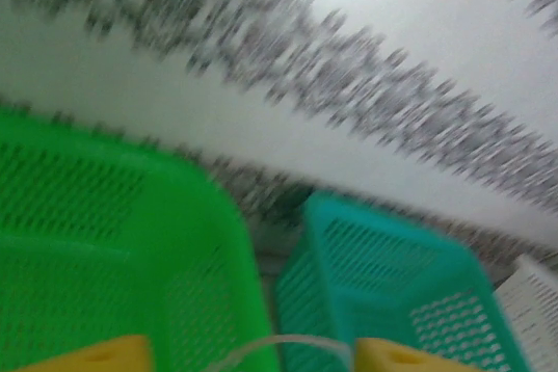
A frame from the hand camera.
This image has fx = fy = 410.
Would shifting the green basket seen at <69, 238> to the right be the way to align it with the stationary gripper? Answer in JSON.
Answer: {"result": true}
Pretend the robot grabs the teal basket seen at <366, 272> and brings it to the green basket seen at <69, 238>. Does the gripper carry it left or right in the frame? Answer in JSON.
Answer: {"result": "left"}
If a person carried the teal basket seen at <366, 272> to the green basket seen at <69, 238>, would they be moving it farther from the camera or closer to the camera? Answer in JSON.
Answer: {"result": "closer"}
